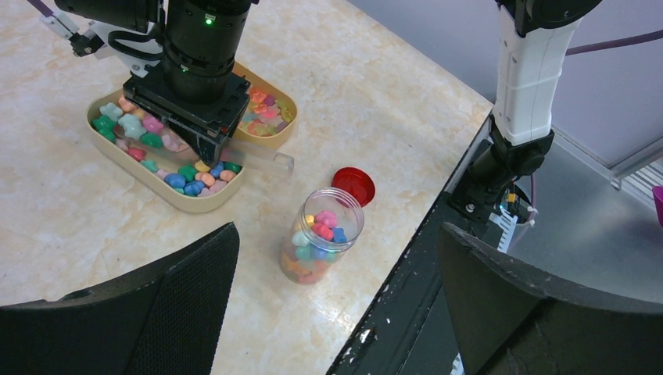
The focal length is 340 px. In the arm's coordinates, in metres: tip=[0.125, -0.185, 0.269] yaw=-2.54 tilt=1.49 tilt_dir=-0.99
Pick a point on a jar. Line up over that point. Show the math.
Jar: at (327, 226)
Where the gripper would land: (266, 342)
Gap right in the picture ≈ 0.042 m
Gap up in the picture ≈ 0.102 m
Picture right, in the arm's axes = (cos(yaw), sin(yaw)) = (cos(-2.54), sin(-2.54)) = (-0.824, -0.566)
Picture up, in the arm's axes = (-sin(yaw), cos(yaw)) = (0.566, -0.824)
Move = gap right × picture right + gap up × picture up = 0.042 × (-0.824, -0.566) + 0.102 × (0.566, -0.824) = (0.023, -0.108) m
Goal = tip + move = (0.125, -0.185) + (0.023, -0.108) = (0.148, -0.293) m
Distance to move = √(0.023² + (-0.108)²) = 0.110 m
Already lined up (within 0.02 m)? 0.110 ≥ 0.02, so no
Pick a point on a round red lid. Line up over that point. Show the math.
Round red lid: at (351, 180)
Where the gripper would land: (266, 342)
Gap right in the picture ≈ 0.096 m
Gap up in the picture ≈ 0.228 m
Picture right, in the arm's axes = (cos(yaw), sin(yaw)) = (cos(-2.54), sin(-2.54)) = (-0.824, -0.566)
Picture up, in the arm's axes = (-sin(yaw), cos(yaw)) = (0.566, -0.824)
Move = gap right × picture right + gap up × picture up = 0.096 × (-0.824, -0.566) + 0.228 × (0.566, -0.824) = (0.050, -0.242) m
Goal = tip + move = (0.125, -0.185) + (0.050, -0.242) = (0.175, -0.427) m
Distance to move = √(0.050² + (-0.242)²) = 0.247 m
Already lined up (within 0.02 m)? 0.247 ≥ 0.02, so no
